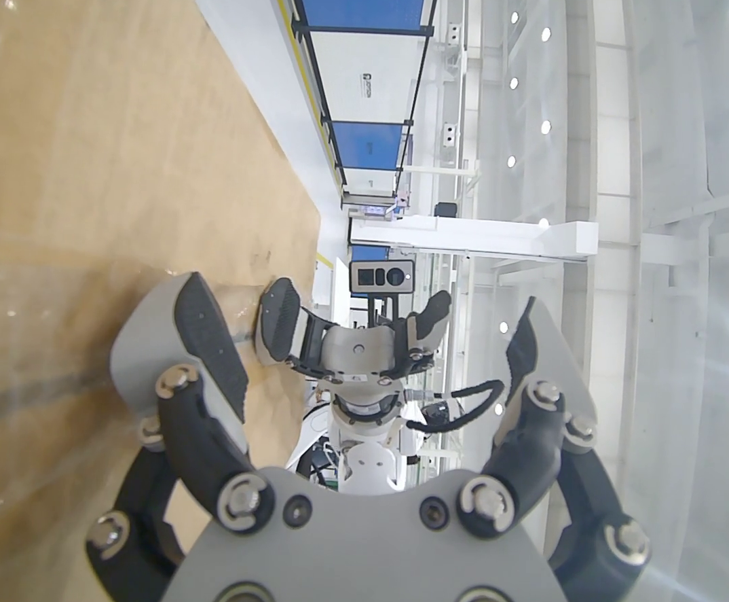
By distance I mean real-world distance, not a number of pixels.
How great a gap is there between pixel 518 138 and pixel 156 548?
687.8 cm

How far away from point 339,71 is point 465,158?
12.631 feet

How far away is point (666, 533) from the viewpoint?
3.750 metres

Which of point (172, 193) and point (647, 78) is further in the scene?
point (647, 78)

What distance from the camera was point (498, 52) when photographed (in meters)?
5.693

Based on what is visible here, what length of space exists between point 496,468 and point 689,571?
231.52 inches

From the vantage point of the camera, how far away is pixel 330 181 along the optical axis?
4742 mm

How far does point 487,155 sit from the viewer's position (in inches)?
238.13

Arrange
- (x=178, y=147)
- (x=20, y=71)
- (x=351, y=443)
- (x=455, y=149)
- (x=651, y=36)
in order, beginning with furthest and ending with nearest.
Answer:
(x=455, y=149) → (x=651, y=36) → (x=351, y=443) → (x=178, y=147) → (x=20, y=71)

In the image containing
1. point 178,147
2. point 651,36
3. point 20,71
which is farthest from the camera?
point 651,36

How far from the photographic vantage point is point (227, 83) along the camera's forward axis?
12.4 cm

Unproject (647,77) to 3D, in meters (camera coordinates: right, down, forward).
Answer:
(3.784, -2.985, 3.863)

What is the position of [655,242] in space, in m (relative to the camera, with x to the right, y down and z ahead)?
(3.807, -0.751, 4.036)

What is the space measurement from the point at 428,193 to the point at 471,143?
4.180ft

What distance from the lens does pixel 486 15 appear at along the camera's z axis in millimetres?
5411

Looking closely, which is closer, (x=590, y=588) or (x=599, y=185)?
(x=590, y=588)

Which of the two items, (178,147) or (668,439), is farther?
(668,439)

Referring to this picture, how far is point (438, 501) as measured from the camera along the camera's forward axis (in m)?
0.062

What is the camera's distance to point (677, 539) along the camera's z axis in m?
3.593

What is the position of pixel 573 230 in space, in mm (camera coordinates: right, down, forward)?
(2978, -1000, 4522)

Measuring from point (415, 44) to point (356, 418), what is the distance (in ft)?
10.558

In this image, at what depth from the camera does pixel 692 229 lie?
3542 millimetres

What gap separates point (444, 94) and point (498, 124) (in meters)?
1.238
